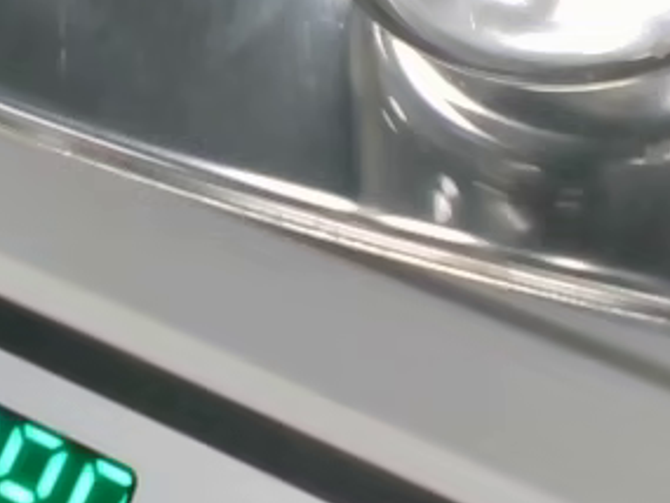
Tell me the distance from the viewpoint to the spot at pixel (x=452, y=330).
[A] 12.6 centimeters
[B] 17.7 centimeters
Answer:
[B] 17.7 centimeters
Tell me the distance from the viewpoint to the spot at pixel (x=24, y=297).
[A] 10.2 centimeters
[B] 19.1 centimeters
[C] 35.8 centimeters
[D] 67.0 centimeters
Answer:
[B] 19.1 centimeters
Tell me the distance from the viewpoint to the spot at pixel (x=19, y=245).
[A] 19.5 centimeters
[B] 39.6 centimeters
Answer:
[A] 19.5 centimeters
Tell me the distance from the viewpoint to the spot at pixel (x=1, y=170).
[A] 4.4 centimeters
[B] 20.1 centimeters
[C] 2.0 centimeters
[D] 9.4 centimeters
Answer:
[B] 20.1 centimeters
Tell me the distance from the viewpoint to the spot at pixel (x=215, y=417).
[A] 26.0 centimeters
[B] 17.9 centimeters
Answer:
[B] 17.9 centimeters
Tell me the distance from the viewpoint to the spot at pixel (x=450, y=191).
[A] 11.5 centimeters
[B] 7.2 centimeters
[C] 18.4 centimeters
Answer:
[C] 18.4 centimeters
